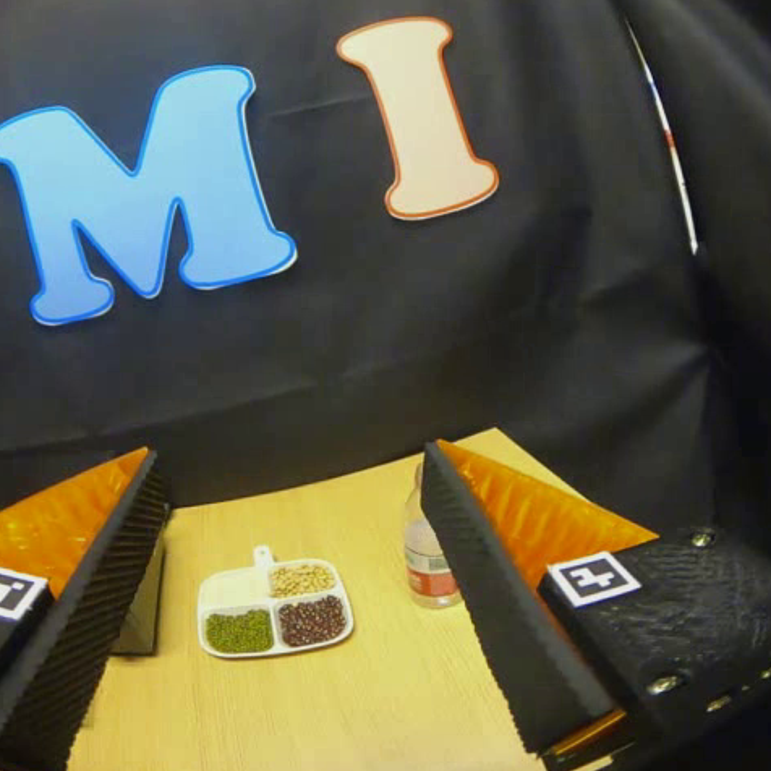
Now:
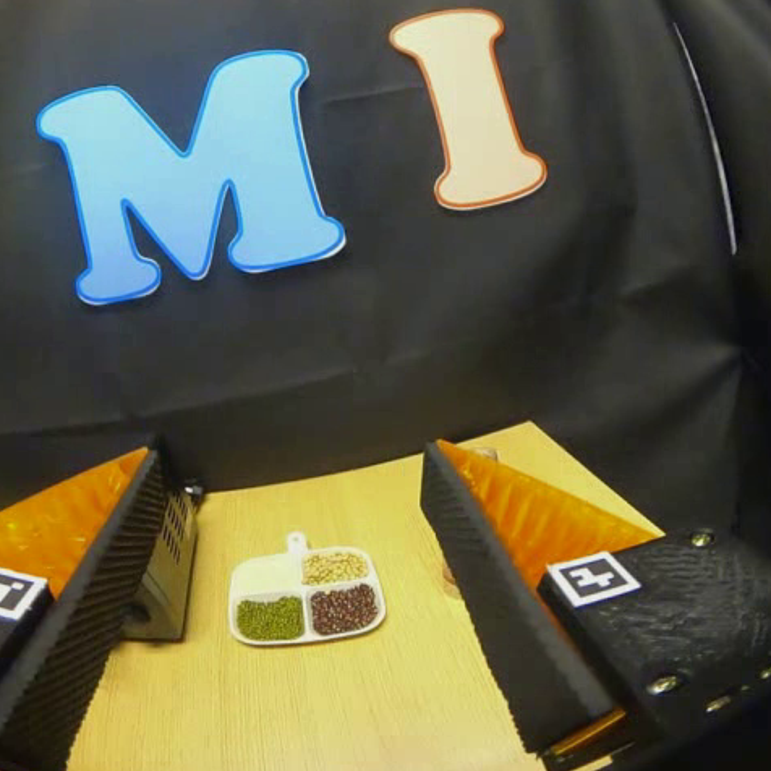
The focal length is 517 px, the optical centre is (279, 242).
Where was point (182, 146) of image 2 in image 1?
[130, 165]
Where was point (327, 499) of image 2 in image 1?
[292, 512]
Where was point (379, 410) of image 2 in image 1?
[339, 423]
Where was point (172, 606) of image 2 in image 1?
[141, 620]
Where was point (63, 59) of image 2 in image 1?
[12, 79]
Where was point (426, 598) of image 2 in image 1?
[395, 608]
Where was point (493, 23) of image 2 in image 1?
[441, 30]
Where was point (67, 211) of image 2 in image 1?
[19, 232]
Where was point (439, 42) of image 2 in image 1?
[387, 52]
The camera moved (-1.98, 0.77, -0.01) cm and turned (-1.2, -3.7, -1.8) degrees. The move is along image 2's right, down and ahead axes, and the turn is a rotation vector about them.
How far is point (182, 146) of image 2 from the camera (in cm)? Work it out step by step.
In image 1: (130, 165)
Lens distortion: too large to triangulate
Depth: about 60.9 cm
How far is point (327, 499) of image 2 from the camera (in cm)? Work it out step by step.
In image 1: (292, 512)
Lens distortion: too large to triangulate
Depth: about 61.3 cm
